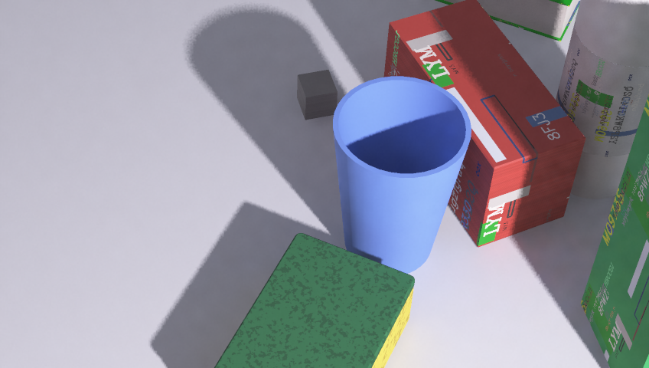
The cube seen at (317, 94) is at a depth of 81.7 cm.
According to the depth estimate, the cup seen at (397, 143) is 74.6 cm from the camera.
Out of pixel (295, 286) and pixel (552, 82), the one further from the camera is pixel (552, 82).
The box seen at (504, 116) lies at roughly 73.8 cm from the camera.
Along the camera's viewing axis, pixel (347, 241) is 75.2 cm out.
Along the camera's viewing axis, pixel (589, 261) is 76.4 cm out.
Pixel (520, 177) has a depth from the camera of 73.0 cm.
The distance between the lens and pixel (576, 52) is 72.9 cm.
